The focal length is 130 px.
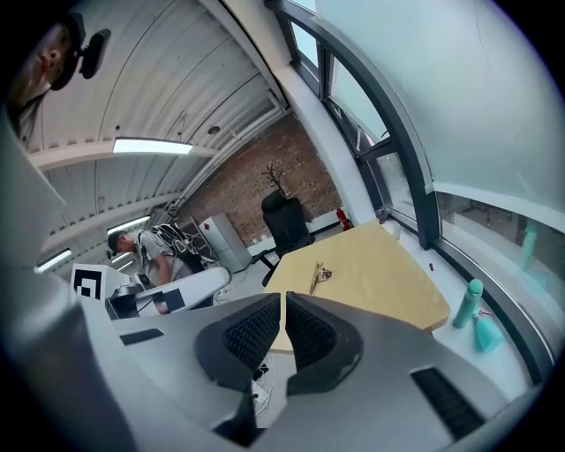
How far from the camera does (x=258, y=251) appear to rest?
355.2 centimetres

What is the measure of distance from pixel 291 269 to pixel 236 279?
2696mm

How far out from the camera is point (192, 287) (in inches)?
4.49

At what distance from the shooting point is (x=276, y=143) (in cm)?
256.7

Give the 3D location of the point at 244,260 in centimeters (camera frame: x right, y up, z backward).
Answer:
(-100.0, -87.0, -327.8)

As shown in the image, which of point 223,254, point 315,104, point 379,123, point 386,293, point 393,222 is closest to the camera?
point 386,293

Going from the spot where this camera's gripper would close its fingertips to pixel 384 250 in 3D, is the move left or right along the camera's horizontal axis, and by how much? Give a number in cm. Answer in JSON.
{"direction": "right", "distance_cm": 37.3}

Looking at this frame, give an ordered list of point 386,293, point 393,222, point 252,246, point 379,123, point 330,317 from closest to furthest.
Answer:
point 330,317, point 386,293, point 379,123, point 393,222, point 252,246

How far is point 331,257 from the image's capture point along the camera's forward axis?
22.75 inches

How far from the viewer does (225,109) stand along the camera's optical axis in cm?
175.9

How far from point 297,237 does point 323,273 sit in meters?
0.889

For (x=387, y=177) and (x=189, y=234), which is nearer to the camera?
(x=387, y=177)

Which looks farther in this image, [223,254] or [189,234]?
[189,234]

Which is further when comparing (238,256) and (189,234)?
(189,234)

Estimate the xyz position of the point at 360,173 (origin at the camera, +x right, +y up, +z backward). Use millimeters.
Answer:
(905, 625, -1384)

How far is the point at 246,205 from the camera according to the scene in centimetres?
320.1

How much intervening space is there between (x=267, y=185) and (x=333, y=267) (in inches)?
106.88

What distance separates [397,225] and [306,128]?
6.616 feet

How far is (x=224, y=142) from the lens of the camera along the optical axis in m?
2.722

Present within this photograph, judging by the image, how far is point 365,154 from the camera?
1088mm

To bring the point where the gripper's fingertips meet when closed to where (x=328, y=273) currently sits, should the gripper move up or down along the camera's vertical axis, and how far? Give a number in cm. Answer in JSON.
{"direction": "down", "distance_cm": 12.5}

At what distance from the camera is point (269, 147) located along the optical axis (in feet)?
8.639

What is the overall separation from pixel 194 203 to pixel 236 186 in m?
1.570

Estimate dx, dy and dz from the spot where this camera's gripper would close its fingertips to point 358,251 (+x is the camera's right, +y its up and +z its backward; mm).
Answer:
(318, -48, -398)

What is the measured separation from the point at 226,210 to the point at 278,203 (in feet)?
8.212

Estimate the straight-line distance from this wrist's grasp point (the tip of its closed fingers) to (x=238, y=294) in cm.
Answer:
257.2

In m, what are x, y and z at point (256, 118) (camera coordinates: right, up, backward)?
(-0.593, 2.381, -2.451)
